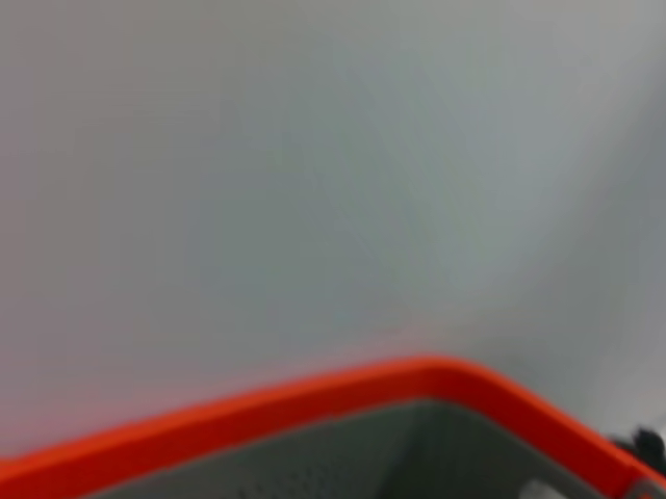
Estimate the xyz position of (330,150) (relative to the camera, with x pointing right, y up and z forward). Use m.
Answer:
(0.002, 0.045, 0.275)

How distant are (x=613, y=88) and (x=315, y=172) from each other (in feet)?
0.698

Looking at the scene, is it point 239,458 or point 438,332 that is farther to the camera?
point 438,332

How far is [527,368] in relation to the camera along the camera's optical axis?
0.470m

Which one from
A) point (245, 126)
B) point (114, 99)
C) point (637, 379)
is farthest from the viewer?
point (637, 379)

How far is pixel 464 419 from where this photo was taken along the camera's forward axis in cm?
37.3

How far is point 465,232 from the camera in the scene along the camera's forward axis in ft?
1.172

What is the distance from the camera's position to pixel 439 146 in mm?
314

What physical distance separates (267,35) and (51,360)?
0.147 meters

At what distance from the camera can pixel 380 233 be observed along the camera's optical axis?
1.039 ft

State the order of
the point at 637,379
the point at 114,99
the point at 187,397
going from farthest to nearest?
the point at 637,379 > the point at 187,397 > the point at 114,99

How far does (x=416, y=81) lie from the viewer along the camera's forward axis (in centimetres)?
28.6

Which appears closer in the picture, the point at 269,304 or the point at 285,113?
the point at 285,113

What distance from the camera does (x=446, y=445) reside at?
0.379m

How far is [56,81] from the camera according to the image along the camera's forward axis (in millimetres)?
199

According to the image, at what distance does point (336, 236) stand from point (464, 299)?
122 millimetres

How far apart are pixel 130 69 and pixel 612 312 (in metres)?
0.437

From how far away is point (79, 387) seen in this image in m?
0.255

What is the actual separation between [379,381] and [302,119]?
0.159m

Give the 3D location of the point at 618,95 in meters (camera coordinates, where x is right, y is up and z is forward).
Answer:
(0.176, 0.096, 0.386)

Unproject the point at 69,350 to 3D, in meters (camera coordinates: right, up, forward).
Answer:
(-0.099, -0.037, 0.245)

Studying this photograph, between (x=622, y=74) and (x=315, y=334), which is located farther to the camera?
(x=622, y=74)

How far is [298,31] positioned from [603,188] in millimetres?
269
